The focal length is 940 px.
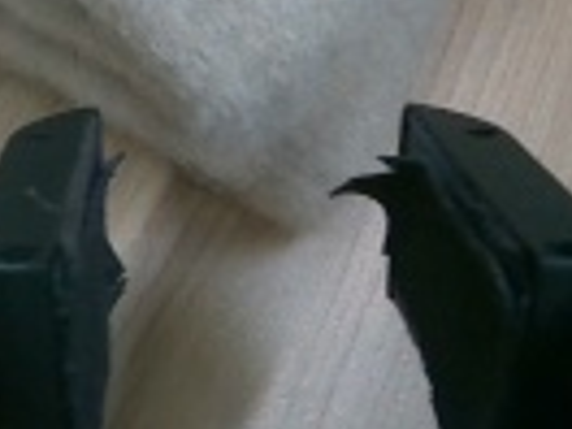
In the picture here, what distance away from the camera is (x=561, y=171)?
154 mm

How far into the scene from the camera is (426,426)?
0.441ft

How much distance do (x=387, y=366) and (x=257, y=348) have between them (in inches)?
0.75

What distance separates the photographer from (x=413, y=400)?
0.442 feet

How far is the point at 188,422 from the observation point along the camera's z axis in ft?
0.41

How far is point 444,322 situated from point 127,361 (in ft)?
0.15

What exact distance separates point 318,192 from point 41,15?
0.145 ft

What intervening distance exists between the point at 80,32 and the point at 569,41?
0.09 m

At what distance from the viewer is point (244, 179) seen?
0.407 ft

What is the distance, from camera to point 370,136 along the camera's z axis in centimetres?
13.4

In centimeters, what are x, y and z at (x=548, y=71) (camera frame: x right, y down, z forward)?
(4.2, -2.3, 15.8)

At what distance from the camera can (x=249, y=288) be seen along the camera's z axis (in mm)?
131

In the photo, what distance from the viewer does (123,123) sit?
0.407 ft

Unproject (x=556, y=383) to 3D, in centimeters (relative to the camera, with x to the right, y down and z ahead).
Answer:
(2.2, 1.4, 8.1)

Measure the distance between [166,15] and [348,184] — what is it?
35 millimetres

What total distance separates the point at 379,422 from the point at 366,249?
0.03 m

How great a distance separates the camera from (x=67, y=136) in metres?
0.10

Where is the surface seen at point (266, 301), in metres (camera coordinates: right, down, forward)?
(-0.003, 0.012, 0.131)
